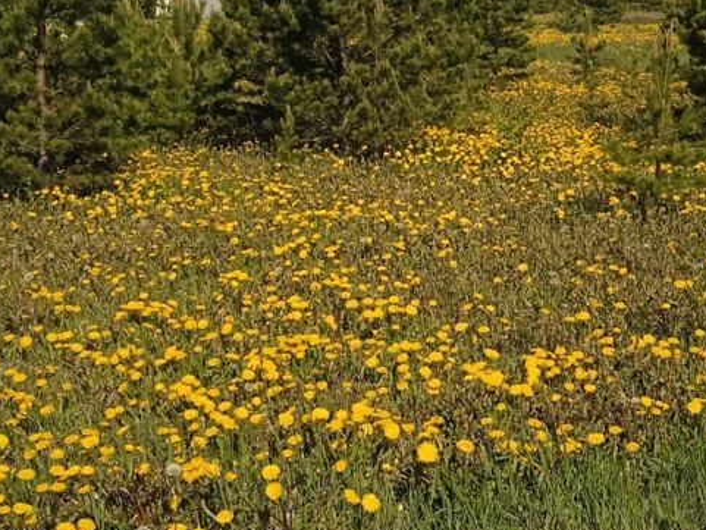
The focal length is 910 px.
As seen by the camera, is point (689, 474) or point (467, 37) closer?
point (689, 474)

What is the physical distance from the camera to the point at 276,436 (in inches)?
200

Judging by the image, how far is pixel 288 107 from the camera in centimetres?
1390

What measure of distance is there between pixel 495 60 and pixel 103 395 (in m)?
19.3

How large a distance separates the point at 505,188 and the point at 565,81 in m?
14.3

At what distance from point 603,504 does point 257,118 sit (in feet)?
39.9

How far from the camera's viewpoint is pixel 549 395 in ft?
17.9

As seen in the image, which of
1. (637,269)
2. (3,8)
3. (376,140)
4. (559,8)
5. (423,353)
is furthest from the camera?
(559,8)

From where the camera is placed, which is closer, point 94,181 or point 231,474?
point 231,474

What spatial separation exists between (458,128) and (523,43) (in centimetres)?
889

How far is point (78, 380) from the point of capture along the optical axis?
6202 mm

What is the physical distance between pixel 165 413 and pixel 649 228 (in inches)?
221

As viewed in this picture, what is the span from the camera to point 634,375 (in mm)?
5878

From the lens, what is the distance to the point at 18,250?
950 centimetres

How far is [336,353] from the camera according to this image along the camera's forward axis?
632 centimetres

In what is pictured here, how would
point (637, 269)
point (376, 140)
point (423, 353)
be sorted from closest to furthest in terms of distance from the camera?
1. point (423, 353)
2. point (637, 269)
3. point (376, 140)

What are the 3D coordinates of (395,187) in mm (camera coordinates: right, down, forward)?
(555, -998, 11556)

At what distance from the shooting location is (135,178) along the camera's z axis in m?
12.8

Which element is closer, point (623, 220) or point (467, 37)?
point (623, 220)

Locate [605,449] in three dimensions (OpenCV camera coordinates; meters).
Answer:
(1.41, 1.03, 5.01)

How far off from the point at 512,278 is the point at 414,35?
24.2ft

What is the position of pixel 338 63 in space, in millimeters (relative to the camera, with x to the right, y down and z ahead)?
(-223, -3235, 14521)

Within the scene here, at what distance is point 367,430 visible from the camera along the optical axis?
194 inches
